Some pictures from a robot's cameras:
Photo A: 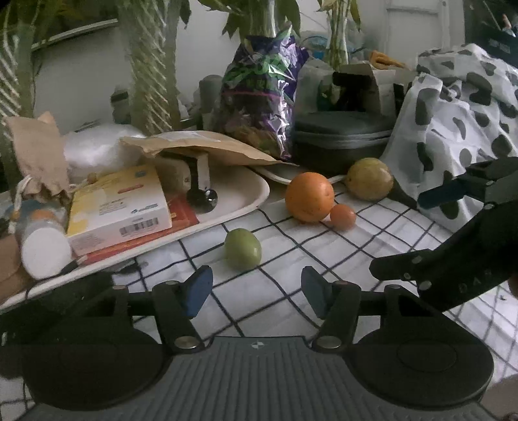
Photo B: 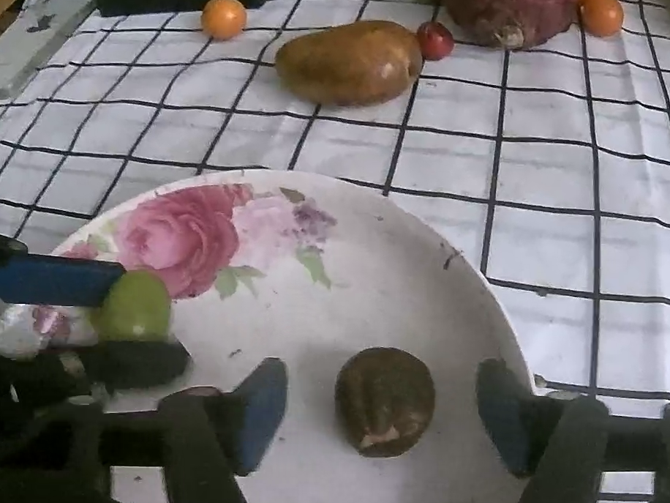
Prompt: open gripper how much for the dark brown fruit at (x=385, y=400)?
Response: Approx. 31 millimeters

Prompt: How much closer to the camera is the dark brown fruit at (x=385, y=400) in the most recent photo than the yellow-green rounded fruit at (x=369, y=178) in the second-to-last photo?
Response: 105 millimeters

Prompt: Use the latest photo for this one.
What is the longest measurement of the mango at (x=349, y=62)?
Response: Approx. 72 millimeters

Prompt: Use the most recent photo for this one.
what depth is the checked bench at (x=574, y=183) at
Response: Approx. 238 millimeters

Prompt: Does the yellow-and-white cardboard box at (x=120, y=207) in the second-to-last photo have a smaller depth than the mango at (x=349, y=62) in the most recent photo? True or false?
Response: True

